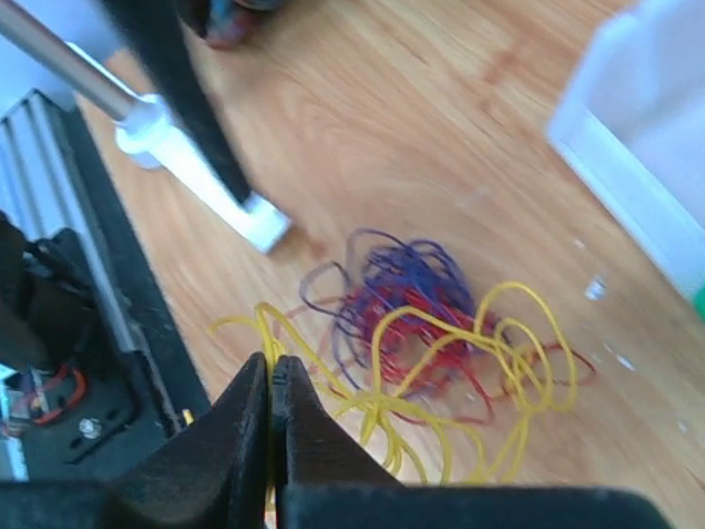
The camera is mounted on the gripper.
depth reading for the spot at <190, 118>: 0.148 m.
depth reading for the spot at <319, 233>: 0.446 m.
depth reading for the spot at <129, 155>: 0.527 m.
